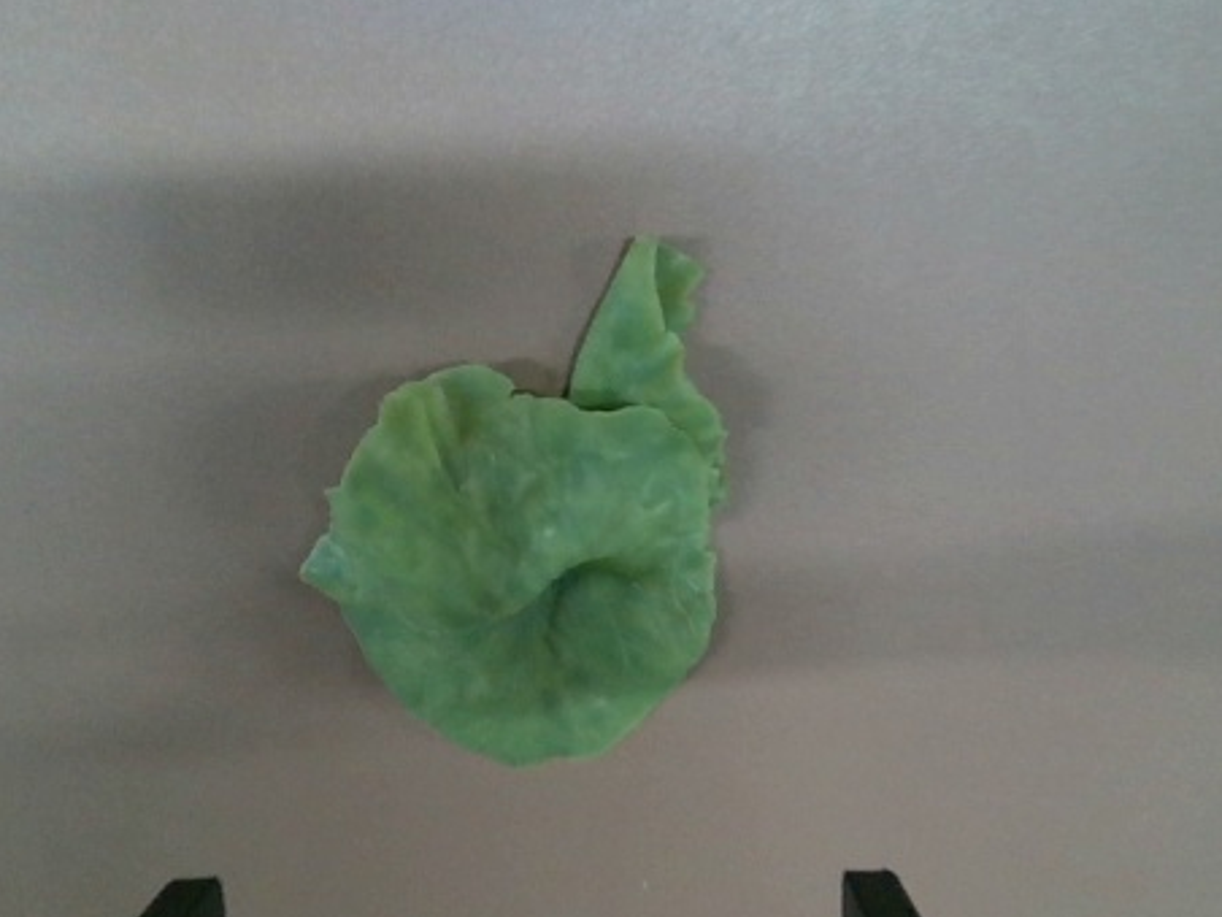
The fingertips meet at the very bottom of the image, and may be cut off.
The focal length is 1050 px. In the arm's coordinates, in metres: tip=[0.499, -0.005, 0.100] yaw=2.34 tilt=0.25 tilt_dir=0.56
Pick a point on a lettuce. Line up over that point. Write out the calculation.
Lettuce: at (536, 536)
Where the gripper would land: (579, 608)
Error right in the image ≈ -0.008 m
Error up in the image ≈ 0.025 m
Image right, in the arm's axes = (cos(yaw), sin(yaw)) = (cos(2.34), sin(2.34)) = (-0.696, 0.718)
Image up, in the arm's axes = (-sin(yaw), cos(yaw)) = (-0.718, -0.696)
Move = error right · image right + error up · image up = -0.008 · (-0.696, 0.718) + 0.025 · (-0.718, -0.696) = (-0.012, -0.023) m
Goal = tip + move = (0.499, -0.005) + (-0.012, -0.023) = (0.487, -0.028) m
Length of the move = √((-0.012)² + (-0.023)²) = 0.026 m
Lined up to begin with (within 0.02 m)? 0.026 ≥ 0.02, so no
